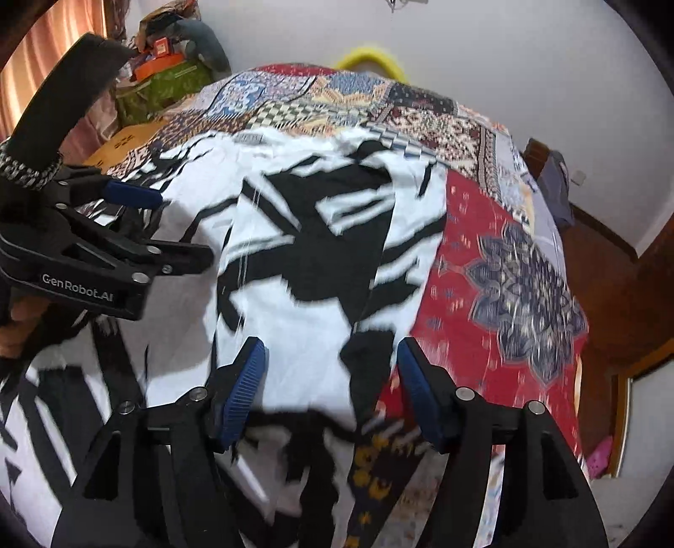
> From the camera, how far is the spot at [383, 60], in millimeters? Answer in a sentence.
From the viewpoint of this photo, the spot at [383, 60] is 889 mm away.
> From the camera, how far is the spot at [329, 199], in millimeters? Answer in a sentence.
From the viewpoint of this photo, the spot at [329, 199] is 164 mm away.
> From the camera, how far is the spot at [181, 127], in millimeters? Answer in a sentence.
From the viewpoint of this photo, the spot at [181, 127] is 436 mm away.
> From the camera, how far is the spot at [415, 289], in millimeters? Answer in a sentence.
From the viewpoint of this photo, the spot at [415, 289] is 130 mm away.
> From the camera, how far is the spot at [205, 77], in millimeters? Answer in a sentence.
From the viewpoint of this photo, the spot at [205, 77] is 1100 mm away.
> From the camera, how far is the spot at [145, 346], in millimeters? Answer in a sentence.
From the viewpoint of this photo, the spot at [145, 346] is 125 mm away.
